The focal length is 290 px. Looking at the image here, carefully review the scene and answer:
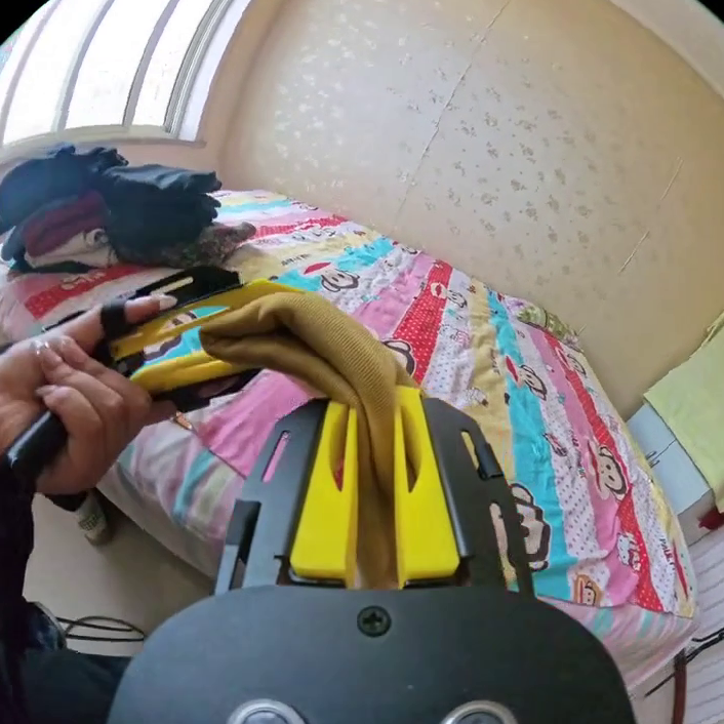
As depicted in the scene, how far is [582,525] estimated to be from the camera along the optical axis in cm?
39.2

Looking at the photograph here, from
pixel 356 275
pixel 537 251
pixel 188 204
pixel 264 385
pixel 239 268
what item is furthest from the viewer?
pixel 537 251

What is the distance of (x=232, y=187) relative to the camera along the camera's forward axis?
1851 mm

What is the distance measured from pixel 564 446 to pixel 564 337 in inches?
42.85

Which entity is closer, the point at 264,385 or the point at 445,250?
the point at 264,385

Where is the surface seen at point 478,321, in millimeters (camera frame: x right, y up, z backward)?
(465, 171, -1099)

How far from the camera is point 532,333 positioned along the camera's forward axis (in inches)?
50.35

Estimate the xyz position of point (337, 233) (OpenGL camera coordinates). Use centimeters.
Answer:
(-12.2, 64.1, -136.6)

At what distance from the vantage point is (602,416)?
2.701 feet

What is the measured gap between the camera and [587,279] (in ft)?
4.63

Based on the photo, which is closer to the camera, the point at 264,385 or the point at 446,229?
the point at 264,385

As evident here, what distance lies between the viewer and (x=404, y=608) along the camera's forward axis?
0.04 m

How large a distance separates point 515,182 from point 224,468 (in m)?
1.87

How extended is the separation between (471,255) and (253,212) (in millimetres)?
1232

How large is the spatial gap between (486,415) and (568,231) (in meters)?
1.51

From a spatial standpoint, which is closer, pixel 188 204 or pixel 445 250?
pixel 188 204

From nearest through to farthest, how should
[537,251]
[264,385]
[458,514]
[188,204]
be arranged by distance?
1. [458,514]
2. [264,385]
3. [188,204]
4. [537,251]

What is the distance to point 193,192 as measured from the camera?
55.1cm

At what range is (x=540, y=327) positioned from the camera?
4.546 ft

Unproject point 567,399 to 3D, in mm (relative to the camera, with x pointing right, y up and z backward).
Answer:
(693, -108, -812)

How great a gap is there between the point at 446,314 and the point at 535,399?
1.412 ft

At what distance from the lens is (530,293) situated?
62.23 inches

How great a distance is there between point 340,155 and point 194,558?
6.640 ft
